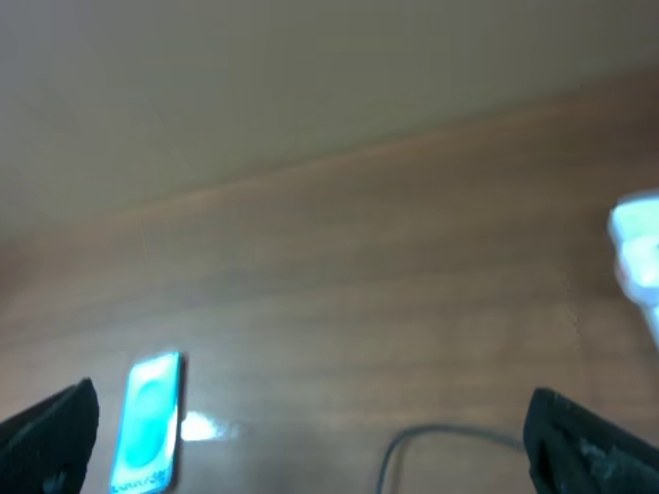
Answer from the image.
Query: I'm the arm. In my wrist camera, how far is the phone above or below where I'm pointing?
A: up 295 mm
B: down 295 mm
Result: B
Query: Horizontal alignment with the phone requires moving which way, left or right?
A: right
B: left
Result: B
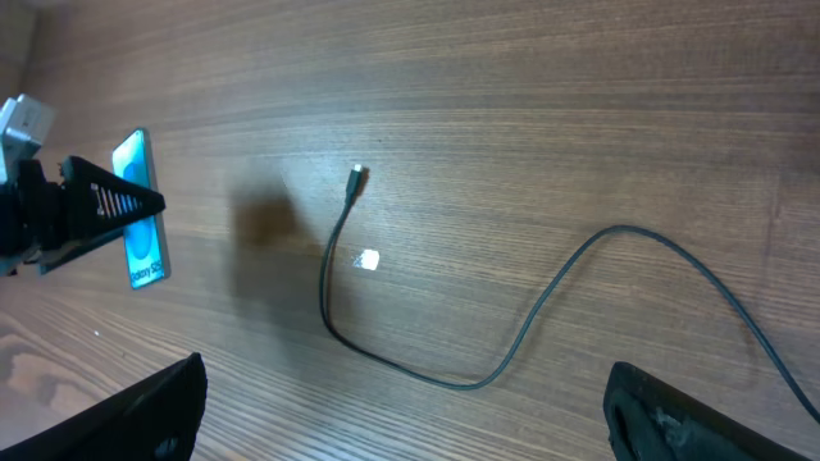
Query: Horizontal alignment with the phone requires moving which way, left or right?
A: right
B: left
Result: B
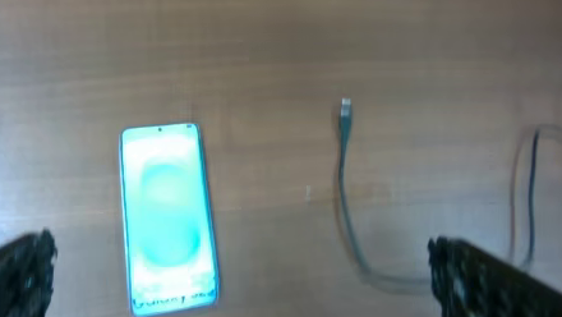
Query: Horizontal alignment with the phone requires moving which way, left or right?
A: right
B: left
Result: B
